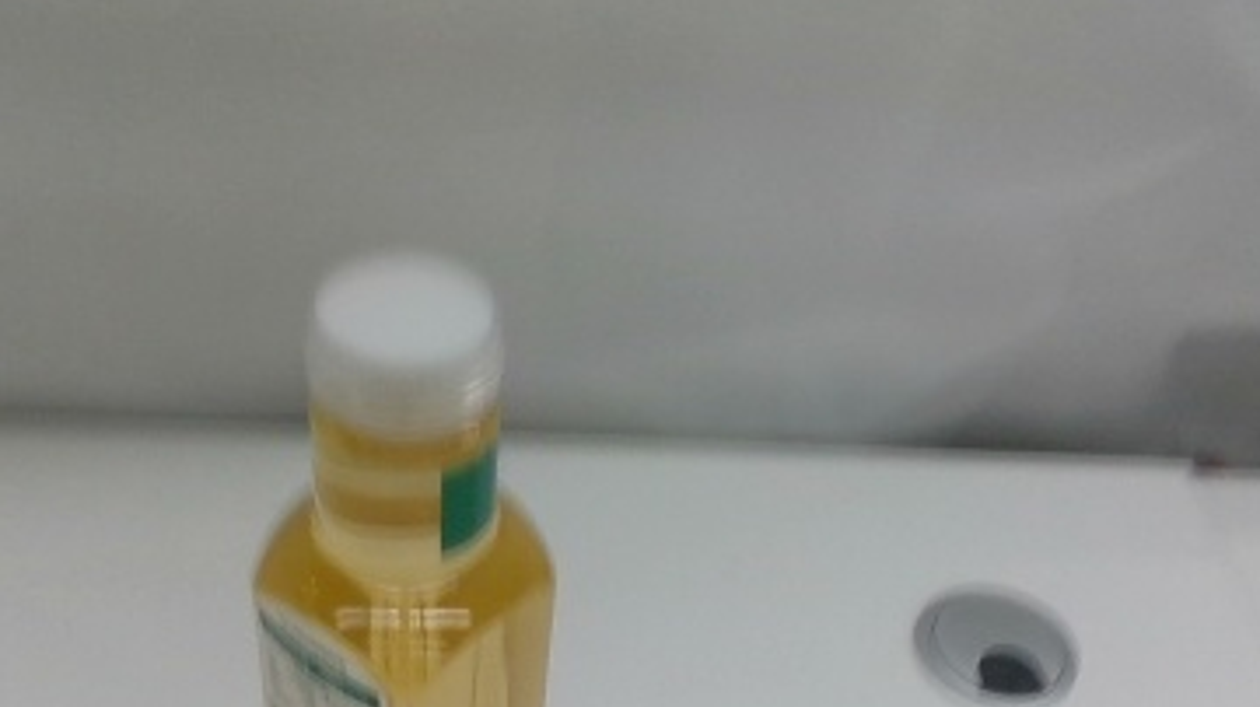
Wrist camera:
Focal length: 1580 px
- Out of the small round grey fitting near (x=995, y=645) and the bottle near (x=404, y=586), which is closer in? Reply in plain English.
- Of the bottle near (x=404, y=586) and the small round grey fitting near (x=995, y=645), the one nearer the lens is the bottle.
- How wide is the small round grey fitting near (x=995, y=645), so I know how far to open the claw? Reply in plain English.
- The small round grey fitting near (x=995, y=645) is approximately 5.7 centimeters in width.
